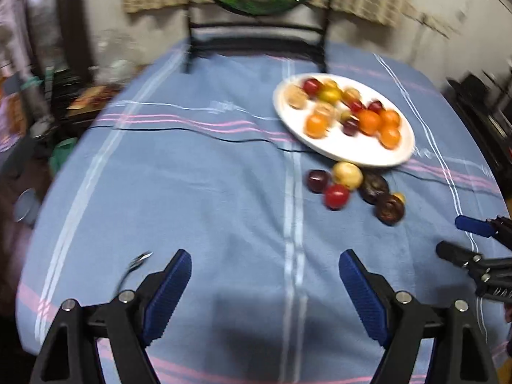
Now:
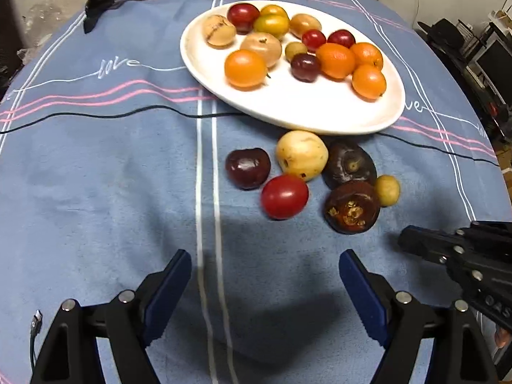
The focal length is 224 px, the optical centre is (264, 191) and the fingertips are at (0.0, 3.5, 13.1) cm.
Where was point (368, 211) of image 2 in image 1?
[393, 210]
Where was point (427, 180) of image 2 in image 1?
[428, 201]
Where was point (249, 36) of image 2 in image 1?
[316, 103]
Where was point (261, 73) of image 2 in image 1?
[324, 128]
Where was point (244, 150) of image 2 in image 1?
[314, 170]
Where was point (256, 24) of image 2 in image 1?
[320, 95]
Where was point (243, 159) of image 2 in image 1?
[314, 174]
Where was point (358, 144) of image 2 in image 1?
[379, 174]
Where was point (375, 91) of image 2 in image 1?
[393, 143]
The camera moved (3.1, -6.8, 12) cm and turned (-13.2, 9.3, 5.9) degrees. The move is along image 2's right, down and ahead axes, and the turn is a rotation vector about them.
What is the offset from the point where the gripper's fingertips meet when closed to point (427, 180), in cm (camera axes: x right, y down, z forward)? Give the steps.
Match in image 1: (428, 201)
Lens distortion: too large to triangulate
Estimated depth ≈ 19.9 cm
Right of the camera ≈ 18.0 cm
Down from the camera ≈ -1.2 cm
From the fingertips = (right, down, depth) - fingertips = (18.0, -1.2, 19.9) - (0.0, 3.5, 13.1) = (18.0, -4.7, 6.8) cm
Would closing now pinch that exact spot? no
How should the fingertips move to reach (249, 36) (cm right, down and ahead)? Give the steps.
Match in image 1: (316, 103)
Lens distortion: too large to triangulate
Estimated depth ≈ 18.6 cm
Right of the camera ≈ -1.5 cm
Down from the camera ≈ -15.6 cm
From the fingertips = (right, down, depth) - fingertips = (-1.5, -15.6, 18.6) - (0.0, 3.5, 13.1) = (-1.5, -19.1, 5.5) cm
Would closing now pinch that exact spot? no
